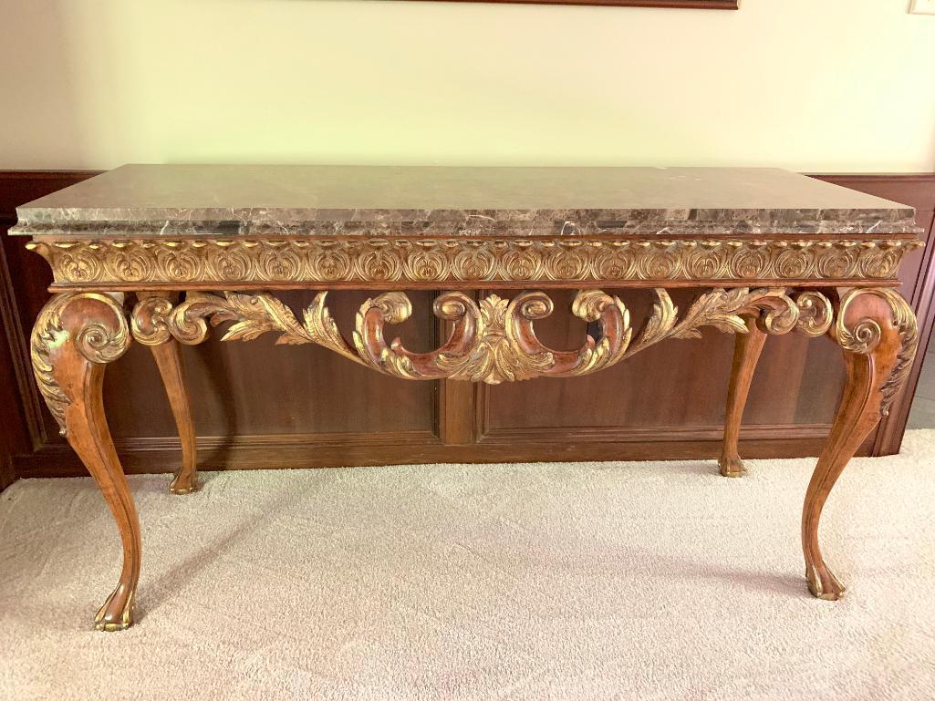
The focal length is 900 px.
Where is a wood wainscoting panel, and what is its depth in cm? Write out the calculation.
Location: (666, 388)
Edges: (478, 394), (843, 379)
Span in pixels = √((843 - 478)² + (394 - 379)²) = 365 px
Physical span ≈ 107.1 cm
Distance = focal length · physical span / span in pixels = 900 · 107.1 / 365 = 264.1 cm
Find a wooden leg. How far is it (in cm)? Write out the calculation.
Location: (84, 418)
Edges: (67, 295), (126, 626)
Span in pixels = √((126 - 67)² + (626 - 295)²) = 336 px
Physical span ≈ 67.5 cm
Distance = focal length · physical span / span in pixels = 900 · 67.5 / 336 = 180.8 cm
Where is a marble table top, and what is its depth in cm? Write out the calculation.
Location: (456, 205)
Edges: (25, 205), (908, 211)
Span in pixels = √((908 - 25)² + (211 - 205)²) = 883 px
Physical span ≈ 175.0 cm
Distance = focal length · physical span / span in pixels = 900 · 175.0 / 883 = 178.4 cm
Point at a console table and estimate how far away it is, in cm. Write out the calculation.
Location: (462, 244)
Edges: (50, 290), (895, 283)
Span in pixels = √((895 - 50)² + (290 - 283)²) = 845 px
Physical span ≈ 170.6 cm
Distance = focal length · physical span / span in pixels = 900 · 170.6 / 845 = 181.7 cm
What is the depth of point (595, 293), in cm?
184.8
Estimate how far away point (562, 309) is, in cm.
248.2
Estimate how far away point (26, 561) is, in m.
2.191
